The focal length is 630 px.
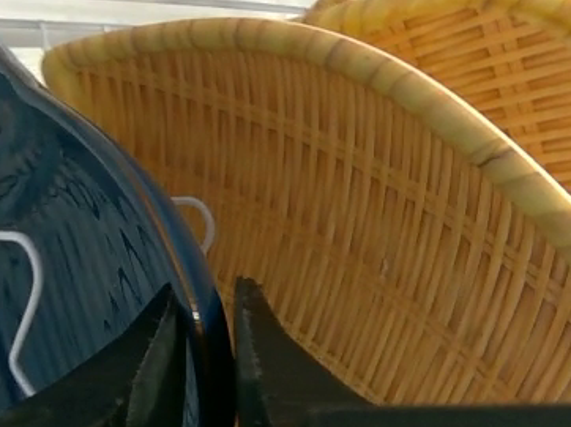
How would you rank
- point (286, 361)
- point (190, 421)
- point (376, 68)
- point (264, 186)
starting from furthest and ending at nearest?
point (264, 186), point (376, 68), point (190, 421), point (286, 361)

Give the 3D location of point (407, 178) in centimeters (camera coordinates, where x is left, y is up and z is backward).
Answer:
(-3.3, 0.9, -17.1)

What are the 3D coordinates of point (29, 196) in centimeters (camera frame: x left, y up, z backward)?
(7.3, 0.5, -17.3)

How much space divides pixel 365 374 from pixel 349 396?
125 millimetres

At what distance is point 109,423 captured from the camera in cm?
6.7

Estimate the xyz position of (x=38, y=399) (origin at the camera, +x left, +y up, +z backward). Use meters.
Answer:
(0.032, -0.024, -0.078)

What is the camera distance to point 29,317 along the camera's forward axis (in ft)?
0.569

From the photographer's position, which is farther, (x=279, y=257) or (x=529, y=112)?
(x=279, y=257)

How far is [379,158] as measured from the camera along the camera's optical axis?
0.179m

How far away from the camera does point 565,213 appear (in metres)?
0.131

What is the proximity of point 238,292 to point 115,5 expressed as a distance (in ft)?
0.734

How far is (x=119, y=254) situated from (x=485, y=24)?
0.432 ft

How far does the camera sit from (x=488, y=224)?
0.499 ft

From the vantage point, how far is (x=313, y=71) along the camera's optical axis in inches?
7.03

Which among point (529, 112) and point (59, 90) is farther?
point (59, 90)

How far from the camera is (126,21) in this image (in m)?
0.311

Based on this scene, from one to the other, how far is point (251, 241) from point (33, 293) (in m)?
0.082

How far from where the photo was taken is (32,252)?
0.559 feet

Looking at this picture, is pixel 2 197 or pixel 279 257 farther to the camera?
pixel 279 257

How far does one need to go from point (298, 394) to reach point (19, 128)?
12.9 cm

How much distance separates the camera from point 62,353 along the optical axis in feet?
0.552

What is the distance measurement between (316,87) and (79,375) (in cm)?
11.7

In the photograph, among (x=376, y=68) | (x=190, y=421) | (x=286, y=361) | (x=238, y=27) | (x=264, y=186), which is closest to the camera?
(x=286, y=361)
